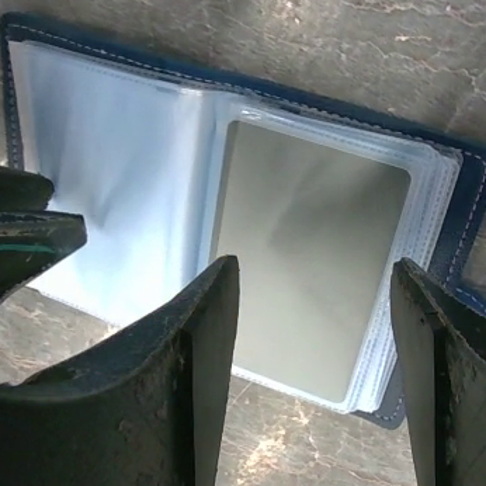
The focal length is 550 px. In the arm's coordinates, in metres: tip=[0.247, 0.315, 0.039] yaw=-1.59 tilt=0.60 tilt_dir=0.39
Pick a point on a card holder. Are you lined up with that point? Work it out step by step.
Card holder: at (187, 165)
Going straight down, the gripper lands at: (328, 245)
Gap right in the picture: about -0.044 m
Gap up in the picture: about 0.022 m
Picture right, in the arm's axes = (cos(yaw), sin(yaw)) = (cos(-1.59), sin(-1.59)) = (-0.019, -1.000)
Picture up, in the arm's axes = (-sin(yaw), cos(yaw)) = (1.000, -0.019)
Move = gap right * picture right + gap up * picture up = -0.044 * (-0.019, -1.000) + 0.022 * (1.000, -0.019) = (0.023, 0.044) m
Target = tip + move = (0.247, 0.315) + (0.023, 0.044) = (0.270, 0.359) m
Length of the move = sqrt(0.023^2 + 0.044^2) = 0.050 m
Lined up (within 0.02 m)? 0.050 >= 0.02, so no
